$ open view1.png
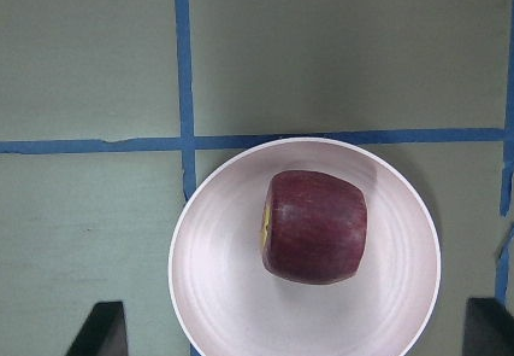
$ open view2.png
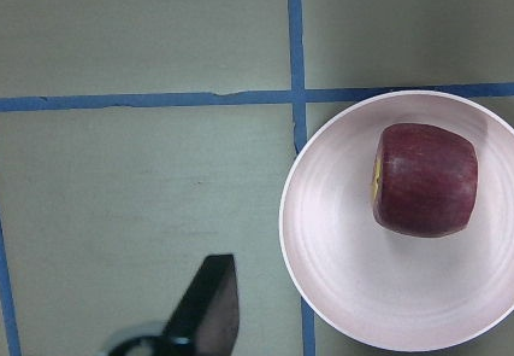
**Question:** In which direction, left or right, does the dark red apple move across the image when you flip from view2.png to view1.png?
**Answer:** Left

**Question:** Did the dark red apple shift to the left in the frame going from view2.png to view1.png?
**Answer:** Yes

